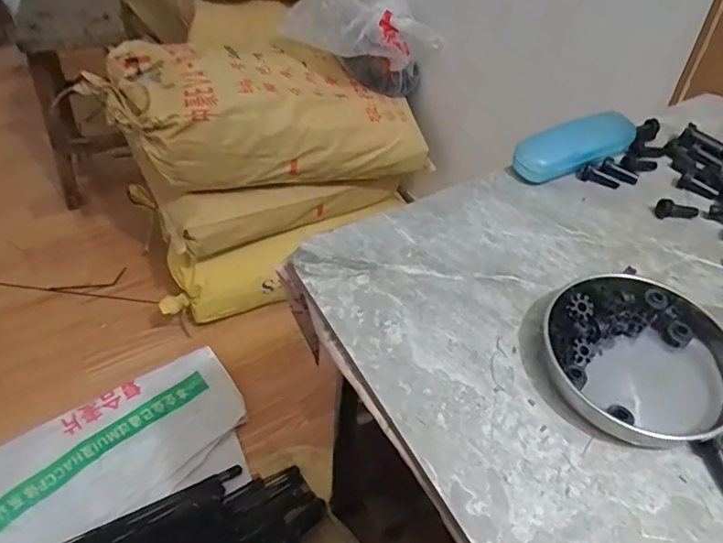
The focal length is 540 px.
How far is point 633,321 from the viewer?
1.436 feet

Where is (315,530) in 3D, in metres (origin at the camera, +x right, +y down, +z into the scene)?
(-0.086, 0.481, 1.010)

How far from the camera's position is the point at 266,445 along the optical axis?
3.801 feet

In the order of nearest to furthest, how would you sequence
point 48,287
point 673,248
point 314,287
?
point 314,287 → point 673,248 → point 48,287

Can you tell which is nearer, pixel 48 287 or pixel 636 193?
pixel 636 193

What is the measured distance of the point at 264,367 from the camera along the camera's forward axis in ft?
4.25

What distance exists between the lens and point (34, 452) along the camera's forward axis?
115.4cm

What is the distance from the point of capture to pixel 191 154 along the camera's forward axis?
1084 mm

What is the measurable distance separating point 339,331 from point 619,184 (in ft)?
1.14

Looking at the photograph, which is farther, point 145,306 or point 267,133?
point 145,306

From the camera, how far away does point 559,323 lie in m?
0.42

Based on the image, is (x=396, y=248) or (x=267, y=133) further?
(x=267, y=133)

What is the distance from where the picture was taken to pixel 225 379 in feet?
4.10

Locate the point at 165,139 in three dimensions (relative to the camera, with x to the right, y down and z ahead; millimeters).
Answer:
(-375, -252, 1039)

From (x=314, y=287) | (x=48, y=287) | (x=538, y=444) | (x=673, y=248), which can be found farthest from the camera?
(x=48, y=287)

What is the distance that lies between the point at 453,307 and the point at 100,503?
92.6cm

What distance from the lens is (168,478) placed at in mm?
1089

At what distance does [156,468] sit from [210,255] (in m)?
0.46

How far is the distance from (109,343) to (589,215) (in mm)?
1149

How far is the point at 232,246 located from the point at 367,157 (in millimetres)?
371

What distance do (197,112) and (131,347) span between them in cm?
61.0

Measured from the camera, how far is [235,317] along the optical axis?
1.37m

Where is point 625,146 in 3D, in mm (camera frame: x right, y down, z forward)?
(284, -134, 586)
